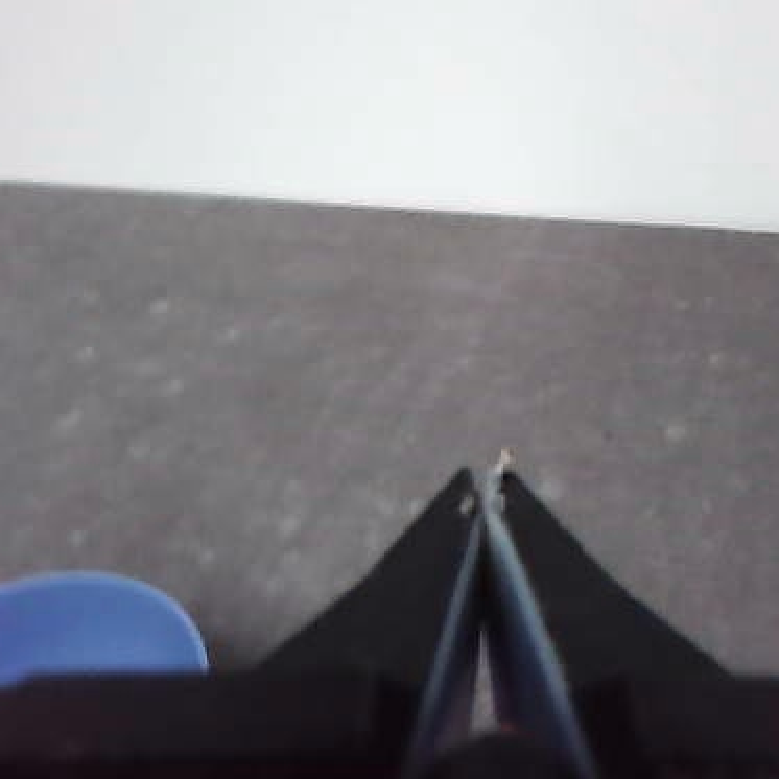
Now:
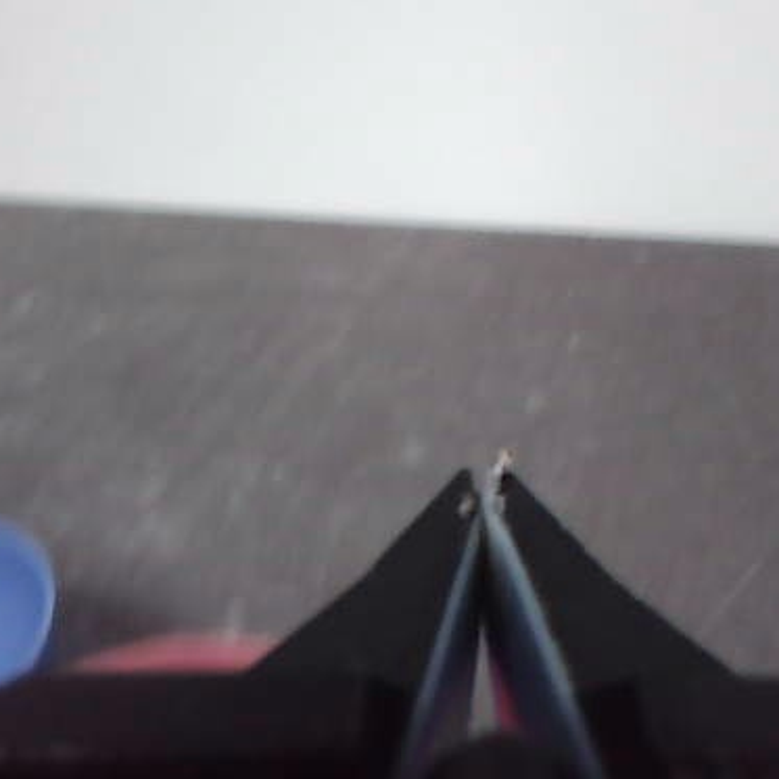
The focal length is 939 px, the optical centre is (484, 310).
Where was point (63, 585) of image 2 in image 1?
[207, 636]
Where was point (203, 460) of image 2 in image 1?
[340, 490]
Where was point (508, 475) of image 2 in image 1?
on the gripper
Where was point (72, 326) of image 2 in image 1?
[206, 335]
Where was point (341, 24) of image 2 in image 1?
[466, 9]
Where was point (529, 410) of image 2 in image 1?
[674, 439]
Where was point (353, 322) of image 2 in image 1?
[484, 332]
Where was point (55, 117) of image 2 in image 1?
[181, 111]
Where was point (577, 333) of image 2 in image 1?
[722, 346]
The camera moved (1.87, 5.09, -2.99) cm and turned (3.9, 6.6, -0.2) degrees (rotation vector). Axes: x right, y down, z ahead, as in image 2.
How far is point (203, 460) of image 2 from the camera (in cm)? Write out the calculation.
In image 1: (340, 490)
Lens distortion: small
Without the rotation = (340, 490) rotated by (-3.9, -6.6, 0.2) degrees = (223, 562)
Disparity in y = 562 - 460 = 102 px
Pixels from centre = 562 - 310 = 252 px
Depth = (focal length · move down - pixels from centre · move ahead) / disparity = (939 · 5.09 - 252 · (-2.99)) / 102 = (4779.51 - (-753.48)) / 102 = 5532.99 / 102 = 54.2 cm
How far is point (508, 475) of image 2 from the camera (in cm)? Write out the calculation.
In image 1: it moves with the camera, so can't triangulate
Depth by eye ≈ 14.3 cm
